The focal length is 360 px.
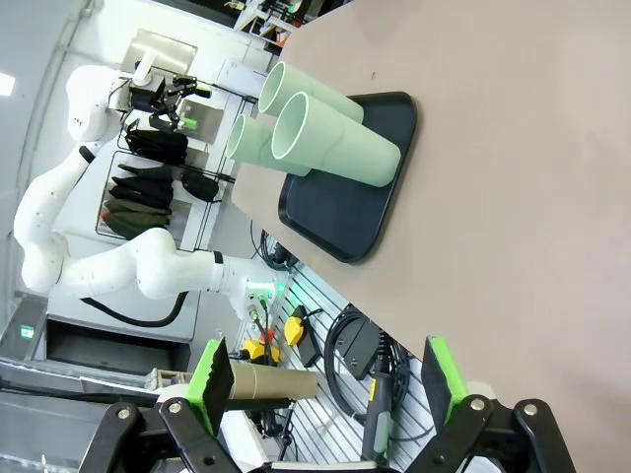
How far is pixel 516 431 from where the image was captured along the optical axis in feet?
0.266

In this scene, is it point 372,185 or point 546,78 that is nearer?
point 546,78

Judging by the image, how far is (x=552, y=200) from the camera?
0.911 feet

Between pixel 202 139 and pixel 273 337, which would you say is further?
pixel 202 139

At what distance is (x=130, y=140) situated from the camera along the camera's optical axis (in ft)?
11.466

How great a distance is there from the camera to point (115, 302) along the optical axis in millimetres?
4077

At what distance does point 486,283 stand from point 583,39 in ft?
0.925

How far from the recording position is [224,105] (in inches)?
154.24

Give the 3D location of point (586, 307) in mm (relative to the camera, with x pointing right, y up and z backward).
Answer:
(222, -51, -233)

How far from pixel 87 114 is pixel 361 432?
876 mm

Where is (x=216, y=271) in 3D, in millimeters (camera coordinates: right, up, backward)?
(-271, -67, -936)

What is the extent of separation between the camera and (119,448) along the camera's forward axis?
0.073 metres

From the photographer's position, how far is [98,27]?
3074 millimetres

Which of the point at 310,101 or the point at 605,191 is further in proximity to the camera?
the point at 310,101

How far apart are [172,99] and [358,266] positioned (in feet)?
1.766

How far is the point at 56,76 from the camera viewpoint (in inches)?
119.67

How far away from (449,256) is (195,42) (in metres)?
4.359

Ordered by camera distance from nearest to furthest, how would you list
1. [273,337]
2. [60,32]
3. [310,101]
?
[310,101], [273,337], [60,32]

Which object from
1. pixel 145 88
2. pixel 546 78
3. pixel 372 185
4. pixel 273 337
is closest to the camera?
pixel 546 78

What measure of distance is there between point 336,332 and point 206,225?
3.773 m

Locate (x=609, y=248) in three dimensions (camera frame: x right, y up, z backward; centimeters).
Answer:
(23.9, -0.2, -22.3)

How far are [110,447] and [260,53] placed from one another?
4.536 meters

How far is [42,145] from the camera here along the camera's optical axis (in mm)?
3204
